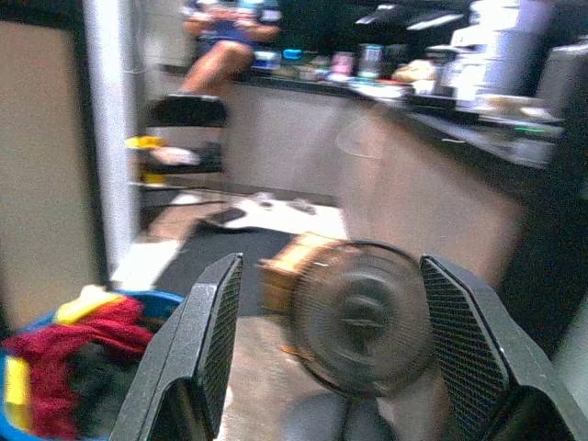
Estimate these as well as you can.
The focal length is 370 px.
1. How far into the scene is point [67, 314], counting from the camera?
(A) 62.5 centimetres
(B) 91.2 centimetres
(A) 62.5 centimetres
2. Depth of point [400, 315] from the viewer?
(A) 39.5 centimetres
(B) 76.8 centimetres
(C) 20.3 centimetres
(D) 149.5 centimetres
(B) 76.8 centimetres
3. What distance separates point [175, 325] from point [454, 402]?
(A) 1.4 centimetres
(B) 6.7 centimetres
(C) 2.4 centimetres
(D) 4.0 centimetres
(B) 6.7 centimetres
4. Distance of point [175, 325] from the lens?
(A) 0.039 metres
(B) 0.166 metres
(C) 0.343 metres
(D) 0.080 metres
(D) 0.080 metres
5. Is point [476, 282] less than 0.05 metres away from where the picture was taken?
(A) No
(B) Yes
(A) No
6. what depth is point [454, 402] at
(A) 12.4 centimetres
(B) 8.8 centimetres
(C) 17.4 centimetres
(B) 8.8 centimetres
